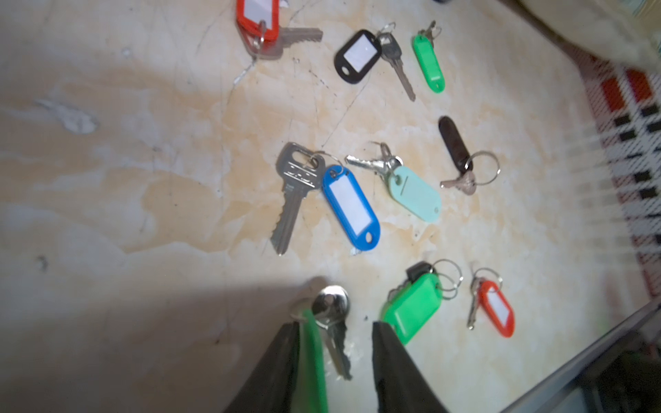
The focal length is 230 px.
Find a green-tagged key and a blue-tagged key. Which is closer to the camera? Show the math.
Green-tagged key: at (423, 40), depth ≈ 20.1 cm
Blue-tagged key: at (341, 188), depth ≈ 12.6 cm
Comparison: 12.6 < 20.1
Closer: blue-tagged key
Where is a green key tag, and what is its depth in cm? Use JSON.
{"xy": [411, 192], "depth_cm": 15.8}
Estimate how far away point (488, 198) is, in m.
0.209
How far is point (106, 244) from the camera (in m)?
0.080
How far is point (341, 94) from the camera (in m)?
0.147
